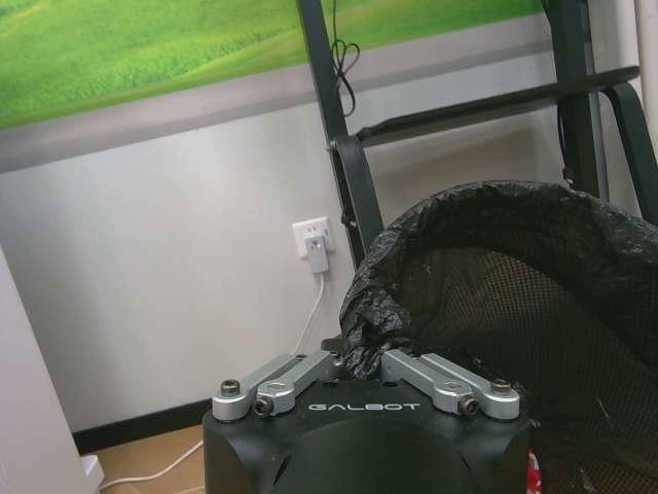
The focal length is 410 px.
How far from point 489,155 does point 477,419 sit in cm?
93.6

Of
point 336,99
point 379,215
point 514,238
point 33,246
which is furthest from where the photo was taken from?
point 33,246

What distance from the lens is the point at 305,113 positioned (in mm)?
902

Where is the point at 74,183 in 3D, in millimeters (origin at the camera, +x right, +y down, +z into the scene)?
(-562, -154, 883)

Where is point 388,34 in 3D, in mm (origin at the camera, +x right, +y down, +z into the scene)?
(128, -485, 890)

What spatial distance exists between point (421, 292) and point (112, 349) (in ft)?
3.035

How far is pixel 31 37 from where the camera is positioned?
2.712 feet

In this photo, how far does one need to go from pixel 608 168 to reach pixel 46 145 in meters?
1.258

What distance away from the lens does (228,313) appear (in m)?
0.965

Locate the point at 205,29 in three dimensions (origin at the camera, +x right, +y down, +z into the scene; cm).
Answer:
(-26.6, -47.7, 85.3)

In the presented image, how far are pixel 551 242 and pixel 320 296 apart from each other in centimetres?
75.5

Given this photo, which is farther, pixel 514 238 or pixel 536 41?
pixel 536 41

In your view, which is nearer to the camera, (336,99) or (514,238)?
(514,238)

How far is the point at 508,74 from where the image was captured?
92.9cm

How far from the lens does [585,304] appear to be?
245mm

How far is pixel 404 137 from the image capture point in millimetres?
803

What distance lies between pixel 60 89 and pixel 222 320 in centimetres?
60.9

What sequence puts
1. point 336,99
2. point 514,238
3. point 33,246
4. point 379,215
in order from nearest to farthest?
1. point 514,238
2. point 379,215
3. point 336,99
4. point 33,246

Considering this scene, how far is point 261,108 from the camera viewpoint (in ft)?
2.925

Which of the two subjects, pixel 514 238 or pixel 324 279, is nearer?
pixel 514 238

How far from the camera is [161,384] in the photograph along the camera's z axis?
981mm

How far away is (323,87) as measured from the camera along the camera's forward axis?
76.2 cm

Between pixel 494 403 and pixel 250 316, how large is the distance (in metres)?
0.884
